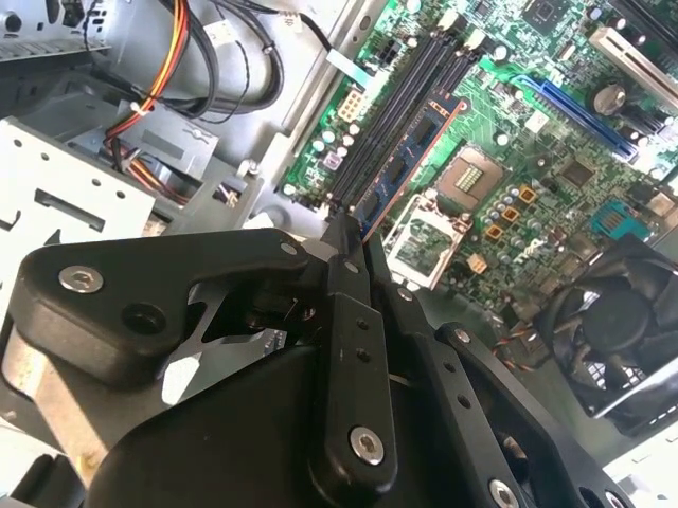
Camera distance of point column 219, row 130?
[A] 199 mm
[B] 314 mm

B

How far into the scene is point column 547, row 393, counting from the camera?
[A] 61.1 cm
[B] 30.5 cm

B

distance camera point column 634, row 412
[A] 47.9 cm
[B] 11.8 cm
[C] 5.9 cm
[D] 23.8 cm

D

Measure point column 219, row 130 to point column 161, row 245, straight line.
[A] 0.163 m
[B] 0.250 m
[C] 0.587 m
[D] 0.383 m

B

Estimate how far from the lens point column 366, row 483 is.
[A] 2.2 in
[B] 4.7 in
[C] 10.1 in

A

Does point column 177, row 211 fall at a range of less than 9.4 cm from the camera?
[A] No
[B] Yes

A

